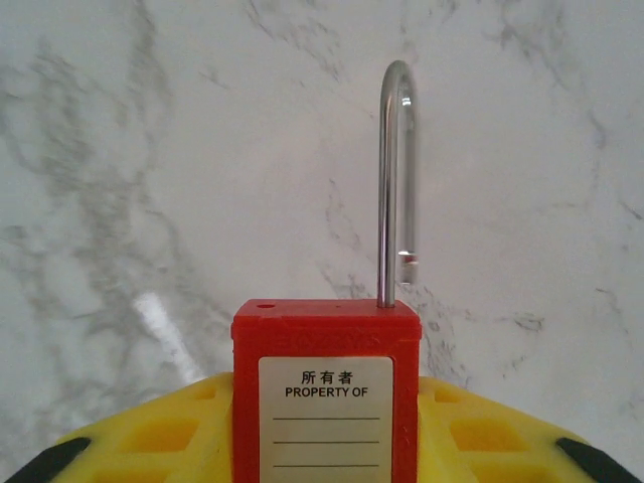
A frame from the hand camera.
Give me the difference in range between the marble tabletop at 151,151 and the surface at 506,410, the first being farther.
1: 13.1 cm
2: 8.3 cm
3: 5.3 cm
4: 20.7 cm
1
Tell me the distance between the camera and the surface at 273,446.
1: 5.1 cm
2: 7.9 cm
2
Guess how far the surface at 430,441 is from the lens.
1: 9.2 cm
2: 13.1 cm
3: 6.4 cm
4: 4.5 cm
3
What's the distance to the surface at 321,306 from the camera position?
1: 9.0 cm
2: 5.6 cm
1
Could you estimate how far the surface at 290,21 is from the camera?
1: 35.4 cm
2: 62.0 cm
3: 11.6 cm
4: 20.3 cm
4
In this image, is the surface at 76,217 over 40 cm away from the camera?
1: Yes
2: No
2
